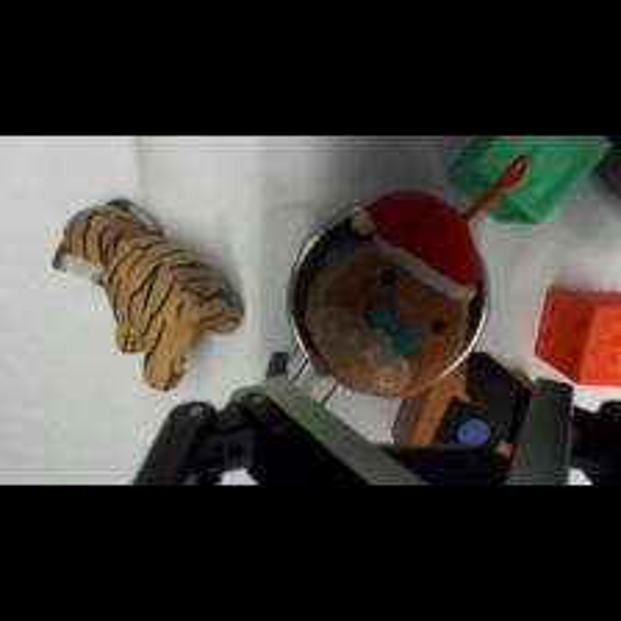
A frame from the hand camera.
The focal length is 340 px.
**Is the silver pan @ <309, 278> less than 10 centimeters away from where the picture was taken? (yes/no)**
No.

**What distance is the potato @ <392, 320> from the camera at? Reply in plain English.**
From the look of it, the potato @ <392, 320> is 18.8 centimeters from the camera.

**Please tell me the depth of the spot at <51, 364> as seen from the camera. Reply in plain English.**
From where the picture was taken, the spot at <51, 364> is about 30.7 centimeters away.

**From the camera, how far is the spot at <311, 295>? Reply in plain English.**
The depth of the spot at <311, 295> is 21.3 centimeters.

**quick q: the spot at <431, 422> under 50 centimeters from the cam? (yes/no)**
Yes.

